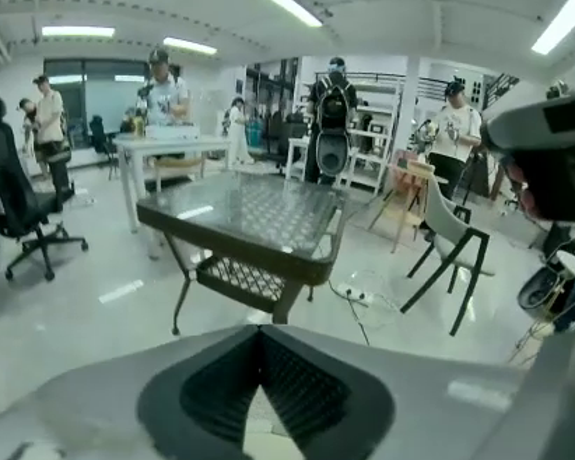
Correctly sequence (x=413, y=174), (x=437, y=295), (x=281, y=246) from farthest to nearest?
(x=413, y=174), (x=437, y=295), (x=281, y=246)

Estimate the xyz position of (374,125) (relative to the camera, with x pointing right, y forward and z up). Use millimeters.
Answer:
(1494, 3260, 1723)

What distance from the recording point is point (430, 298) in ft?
4.31

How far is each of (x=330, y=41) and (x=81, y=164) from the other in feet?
19.08

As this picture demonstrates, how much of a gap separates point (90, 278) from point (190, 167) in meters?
0.99

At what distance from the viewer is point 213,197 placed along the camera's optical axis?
2.246 ft

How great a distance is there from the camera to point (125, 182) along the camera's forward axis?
4.333ft

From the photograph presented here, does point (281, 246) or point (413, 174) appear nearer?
point (281, 246)

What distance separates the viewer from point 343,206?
0.78 m

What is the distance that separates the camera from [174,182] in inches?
52.05

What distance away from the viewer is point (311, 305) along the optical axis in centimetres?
117.8

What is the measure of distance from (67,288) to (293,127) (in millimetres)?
3357

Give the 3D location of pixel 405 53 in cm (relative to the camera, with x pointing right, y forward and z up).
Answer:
(217.6, 285.3, 299.4)

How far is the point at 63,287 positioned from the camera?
2.762 ft

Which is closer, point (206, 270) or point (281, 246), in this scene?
point (281, 246)

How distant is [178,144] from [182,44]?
375.0 cm

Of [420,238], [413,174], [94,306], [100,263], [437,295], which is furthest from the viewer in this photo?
[420,238]

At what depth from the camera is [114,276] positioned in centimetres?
105.1

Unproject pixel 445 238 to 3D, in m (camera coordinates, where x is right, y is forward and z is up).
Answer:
(0.792, 0.964, -0.049)

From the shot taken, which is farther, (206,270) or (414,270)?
(414,270)

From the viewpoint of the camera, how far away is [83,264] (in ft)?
3.44

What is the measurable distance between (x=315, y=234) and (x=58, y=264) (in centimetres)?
172.2

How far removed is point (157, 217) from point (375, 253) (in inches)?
66.32
